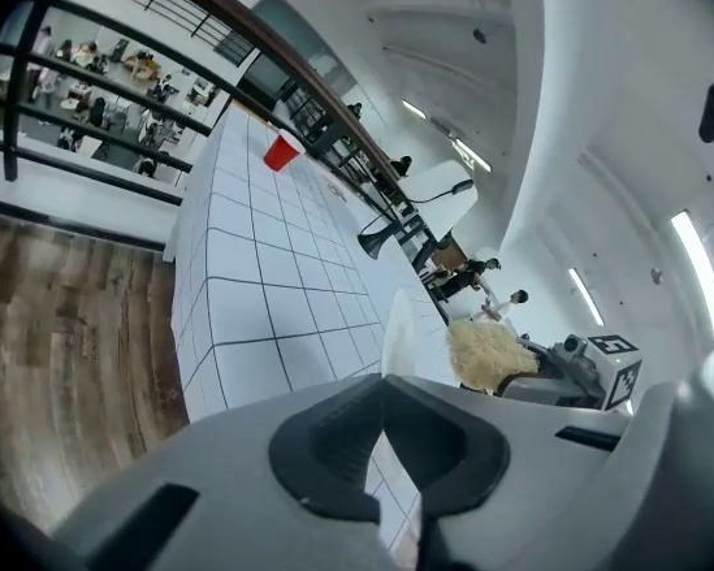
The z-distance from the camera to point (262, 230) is 0.27 m.
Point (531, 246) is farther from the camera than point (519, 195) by 1.70 m.
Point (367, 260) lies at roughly 0.56 m from the camera.
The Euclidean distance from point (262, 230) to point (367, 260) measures 0.33 m.
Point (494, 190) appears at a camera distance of 4.01 m.
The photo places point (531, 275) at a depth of 3.51 m.
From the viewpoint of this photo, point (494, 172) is 3.61 m away.
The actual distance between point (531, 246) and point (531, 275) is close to 0.68 m.
